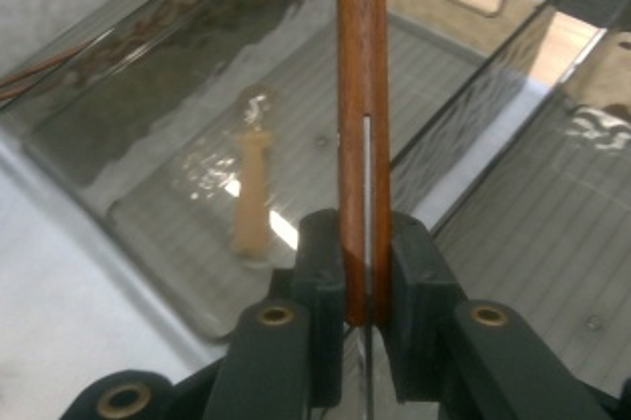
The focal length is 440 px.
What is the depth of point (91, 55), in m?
0.240
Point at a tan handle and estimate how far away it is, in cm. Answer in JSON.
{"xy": [252, 234], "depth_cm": 25.2}
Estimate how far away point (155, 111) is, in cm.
27.0
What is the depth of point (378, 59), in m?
0.088
